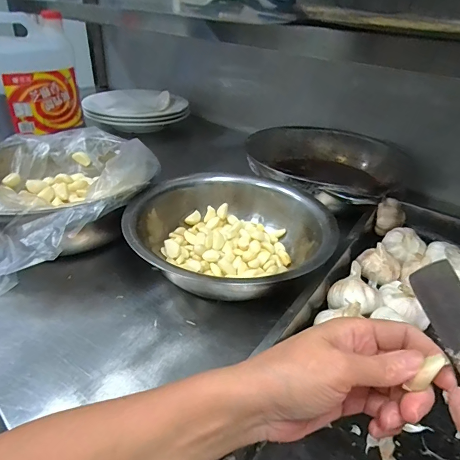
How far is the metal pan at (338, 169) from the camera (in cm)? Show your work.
Opposite edges: (244, 145), (406, 186)
Real size: about 33.0 cm
Apparent size = sqrt((406 - 244)^2 + (186 - 145)^2) = 167 px
Focal length: about 370 px
Distance = focal length * real size / apparent size = 370 * 33.0 / 167 = 73.1 cm
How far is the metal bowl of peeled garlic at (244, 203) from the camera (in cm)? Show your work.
Opposite edges: (121, 218), (333, 253)
Real size: about 30.3 cm
Apparent size = sqrt((333 - 121)^2 + (253 - 218)^2) = 215 px
Distance = focal length * real size / apparent size = 370 * 30.3 / 215 = 52.1 cm
